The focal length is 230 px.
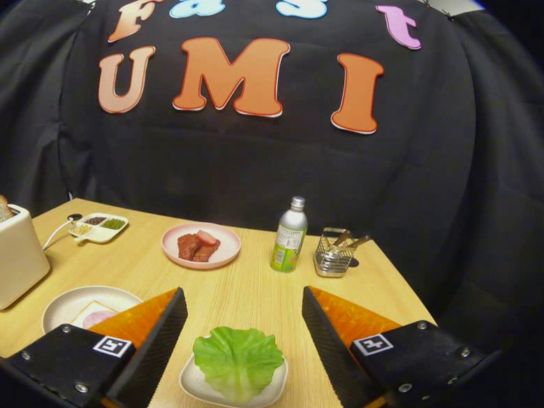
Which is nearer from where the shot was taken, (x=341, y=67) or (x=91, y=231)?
(x=91, y=231)

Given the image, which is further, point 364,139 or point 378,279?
point 364,139

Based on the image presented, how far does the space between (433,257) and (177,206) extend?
1.139m

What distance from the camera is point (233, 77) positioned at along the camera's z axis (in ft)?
2.078

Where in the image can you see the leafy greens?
[238,360]

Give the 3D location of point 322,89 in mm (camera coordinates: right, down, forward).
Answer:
(171, -416, 636)

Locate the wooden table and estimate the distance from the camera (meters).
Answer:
[254,290], 0.436 meters

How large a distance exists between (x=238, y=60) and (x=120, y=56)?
0.542 meters

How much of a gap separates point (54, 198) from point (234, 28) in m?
1.211

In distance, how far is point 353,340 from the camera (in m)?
0.078

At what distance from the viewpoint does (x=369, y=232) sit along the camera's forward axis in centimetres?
81.8

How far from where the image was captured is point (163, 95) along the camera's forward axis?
66.9 centimetres

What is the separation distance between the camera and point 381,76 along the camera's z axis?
0.605m

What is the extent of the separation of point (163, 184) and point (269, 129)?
460mm

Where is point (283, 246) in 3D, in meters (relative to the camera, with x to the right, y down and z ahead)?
(0.027, 0.104, 0.483)

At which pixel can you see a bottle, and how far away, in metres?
(290,233), 0.471 metres

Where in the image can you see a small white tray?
(205, 391)

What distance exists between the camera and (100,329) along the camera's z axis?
68 mm

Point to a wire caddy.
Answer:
(334,255)

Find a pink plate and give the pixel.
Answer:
(174, 244)

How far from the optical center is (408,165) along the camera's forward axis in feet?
2.339

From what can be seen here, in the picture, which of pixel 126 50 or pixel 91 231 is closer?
pixel 91 231

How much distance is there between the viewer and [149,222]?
0.652 metres
